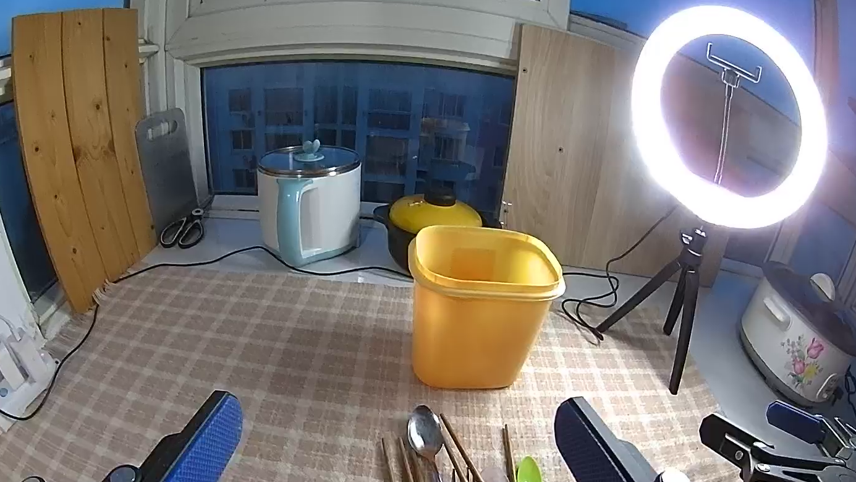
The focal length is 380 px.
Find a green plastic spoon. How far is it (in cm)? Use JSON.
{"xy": [528, 472], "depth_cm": 30.3}
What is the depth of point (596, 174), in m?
0.571
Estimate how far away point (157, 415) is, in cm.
32.2
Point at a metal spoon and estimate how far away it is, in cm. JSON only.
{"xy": [425, 438], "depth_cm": 33.2}
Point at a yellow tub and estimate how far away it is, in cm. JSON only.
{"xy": [487, 288], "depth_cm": 30.8}
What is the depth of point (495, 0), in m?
0.474
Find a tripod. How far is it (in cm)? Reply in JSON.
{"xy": [693, 240], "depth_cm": 35.7}
